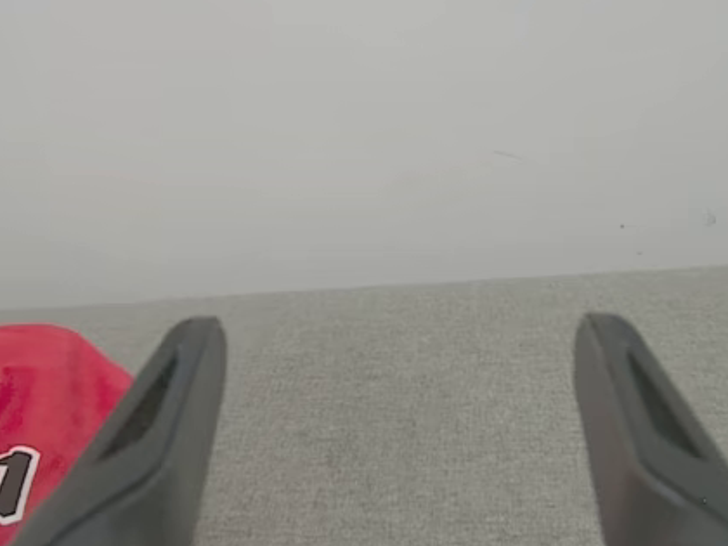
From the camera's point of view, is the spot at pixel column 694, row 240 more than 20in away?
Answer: Yes.
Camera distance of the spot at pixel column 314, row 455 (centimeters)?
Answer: About 35.3cm.
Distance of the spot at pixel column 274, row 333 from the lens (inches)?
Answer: Maybe 18.1in.
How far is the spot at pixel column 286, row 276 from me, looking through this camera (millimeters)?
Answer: Around 699mm.
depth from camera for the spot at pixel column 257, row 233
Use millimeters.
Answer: Roughly 685mm from the viewpoint.
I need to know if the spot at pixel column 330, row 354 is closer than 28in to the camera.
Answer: Yes.
